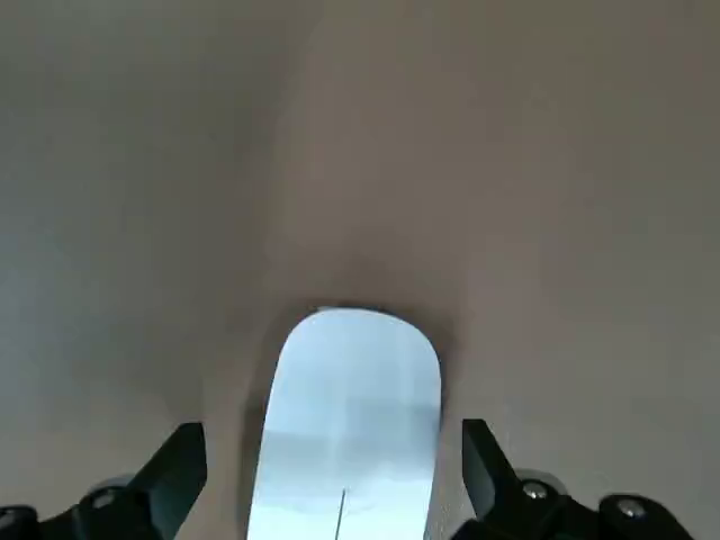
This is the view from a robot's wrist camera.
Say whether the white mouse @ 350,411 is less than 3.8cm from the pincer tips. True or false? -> true
